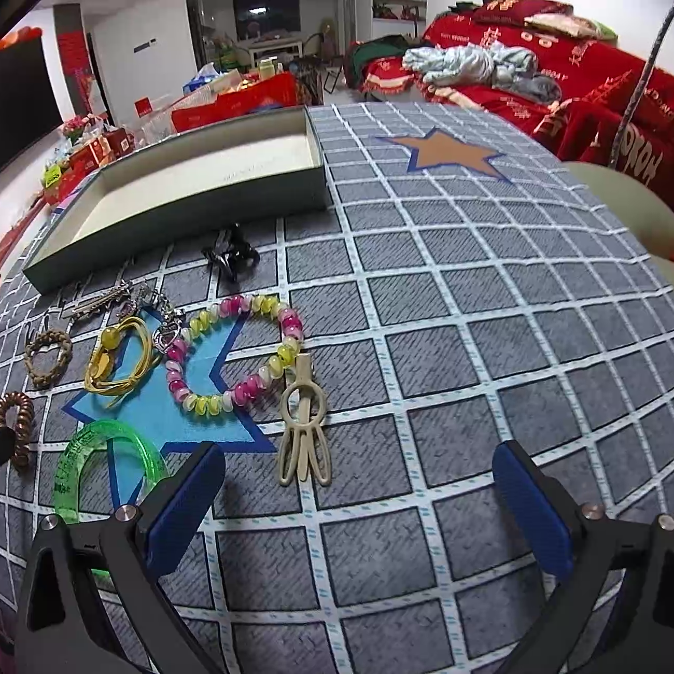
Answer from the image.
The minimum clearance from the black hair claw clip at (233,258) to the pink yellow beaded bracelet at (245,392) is 0.5 in.
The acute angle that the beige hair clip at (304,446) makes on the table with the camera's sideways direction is 90°.
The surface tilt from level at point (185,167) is 1°.
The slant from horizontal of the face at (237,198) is 90°.
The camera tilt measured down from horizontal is 55°.
